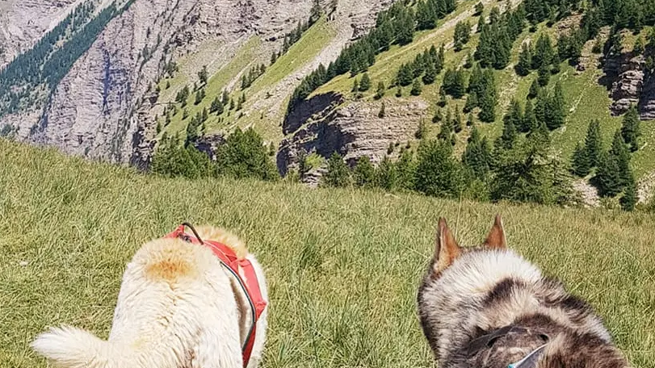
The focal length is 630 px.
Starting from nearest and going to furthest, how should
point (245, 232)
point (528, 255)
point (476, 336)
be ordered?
point (476, 336) < point (245, 232) < point (528, 255)

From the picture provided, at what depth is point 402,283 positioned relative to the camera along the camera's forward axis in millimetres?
8023

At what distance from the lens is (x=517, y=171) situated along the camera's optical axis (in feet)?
205

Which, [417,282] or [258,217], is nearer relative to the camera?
[417,282]

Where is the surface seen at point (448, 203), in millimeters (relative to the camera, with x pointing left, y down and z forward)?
(-3186, 513, 17020)

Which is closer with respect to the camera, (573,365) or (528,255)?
(573,365)

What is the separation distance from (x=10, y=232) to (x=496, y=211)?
12.0 metres

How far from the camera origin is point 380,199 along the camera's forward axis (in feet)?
50.1

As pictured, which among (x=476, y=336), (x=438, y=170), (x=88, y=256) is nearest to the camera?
(x=476, y=336)

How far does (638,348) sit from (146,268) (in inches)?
203

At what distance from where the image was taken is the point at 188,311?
139 inches

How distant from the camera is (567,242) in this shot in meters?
12.5

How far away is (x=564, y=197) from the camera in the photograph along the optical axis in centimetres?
6643

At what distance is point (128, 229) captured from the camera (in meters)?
7.96

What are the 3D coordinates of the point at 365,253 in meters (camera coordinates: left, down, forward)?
(-0.52, 0.98, 8.99)

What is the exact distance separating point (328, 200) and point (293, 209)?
2343 millimetres

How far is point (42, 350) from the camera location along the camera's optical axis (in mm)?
2995

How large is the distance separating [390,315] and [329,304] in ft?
2.18

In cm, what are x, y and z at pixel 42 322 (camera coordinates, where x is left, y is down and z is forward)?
(249, 121, 540)

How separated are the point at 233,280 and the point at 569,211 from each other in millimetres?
20456

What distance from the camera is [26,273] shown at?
244 inches

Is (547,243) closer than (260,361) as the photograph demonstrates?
No

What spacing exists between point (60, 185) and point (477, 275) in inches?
282
